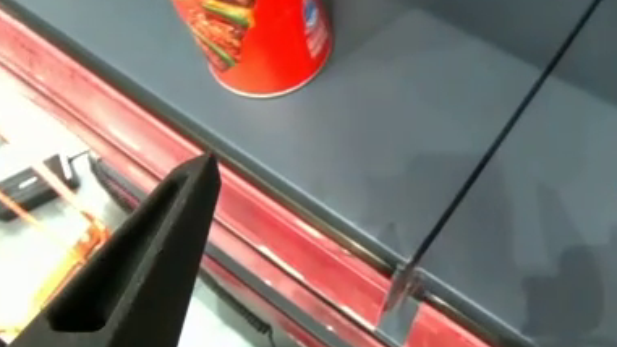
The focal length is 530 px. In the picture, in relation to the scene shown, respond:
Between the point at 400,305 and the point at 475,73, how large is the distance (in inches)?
4.80

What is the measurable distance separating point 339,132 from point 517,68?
0.10 meters

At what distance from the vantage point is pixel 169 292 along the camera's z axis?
97mm

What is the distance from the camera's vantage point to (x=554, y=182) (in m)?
0.23

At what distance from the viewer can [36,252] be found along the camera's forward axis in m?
1.26

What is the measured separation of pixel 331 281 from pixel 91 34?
20.6 centimetres

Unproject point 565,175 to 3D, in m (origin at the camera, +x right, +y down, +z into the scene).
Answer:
(0.117, 0.001, 0.228)

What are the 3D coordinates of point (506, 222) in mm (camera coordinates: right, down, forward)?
(87, 22, 225)

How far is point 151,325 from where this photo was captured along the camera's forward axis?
0.09 meters

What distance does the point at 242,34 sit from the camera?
0.24m

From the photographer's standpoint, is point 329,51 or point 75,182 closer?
point 329,51

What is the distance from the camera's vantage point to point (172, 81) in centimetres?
30.7

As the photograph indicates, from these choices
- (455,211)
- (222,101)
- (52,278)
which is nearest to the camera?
(455,211)

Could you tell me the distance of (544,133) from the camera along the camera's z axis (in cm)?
24.0

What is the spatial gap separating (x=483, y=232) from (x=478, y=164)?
3.4cm

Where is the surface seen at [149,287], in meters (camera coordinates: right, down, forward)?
(-0.024, 0.018, 0.088)

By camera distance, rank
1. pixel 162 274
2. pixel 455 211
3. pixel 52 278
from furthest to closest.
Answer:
1. pixel 52 278
2. pixel 455 211
3. pixel 162 274

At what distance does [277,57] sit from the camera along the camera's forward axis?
0.26m

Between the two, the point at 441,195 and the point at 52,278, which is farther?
the point at 52,278

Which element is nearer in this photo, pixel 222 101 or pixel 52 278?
pixel 222 101

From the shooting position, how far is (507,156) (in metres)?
0.24

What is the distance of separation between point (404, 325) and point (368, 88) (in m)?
0.12

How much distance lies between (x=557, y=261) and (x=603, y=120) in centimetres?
7.6
